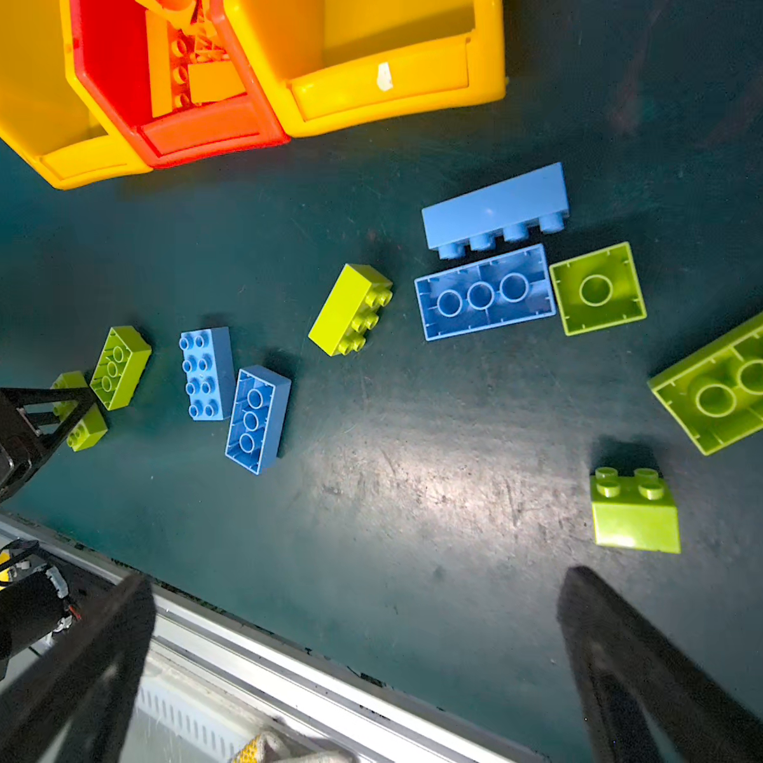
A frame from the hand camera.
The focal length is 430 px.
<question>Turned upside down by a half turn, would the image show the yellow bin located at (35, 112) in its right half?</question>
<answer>Yes.</answer>
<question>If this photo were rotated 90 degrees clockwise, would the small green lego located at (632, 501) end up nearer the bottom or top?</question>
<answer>Bottom.</answer>
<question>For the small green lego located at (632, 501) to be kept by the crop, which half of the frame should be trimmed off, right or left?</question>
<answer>Left.</answer>
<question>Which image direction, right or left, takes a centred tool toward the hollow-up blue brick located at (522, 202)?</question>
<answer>Right.</answer>
